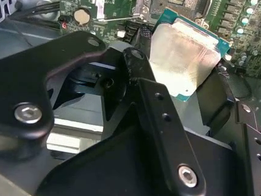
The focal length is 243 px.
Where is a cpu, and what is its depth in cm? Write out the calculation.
Pixel: (182, 56)
Opposite edges: (151, 39), (208, 74)
Size in pixels = √((208 - 151)² + (74 - 39)²) = 67 px
Actual size ≈ 3.9 cm
Depth = focal length × actual size / size in pixels = 243 × 3.9 / 67 = 14.1 cm
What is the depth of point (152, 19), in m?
0.314
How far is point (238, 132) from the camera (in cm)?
9.8
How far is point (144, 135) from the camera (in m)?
0.074
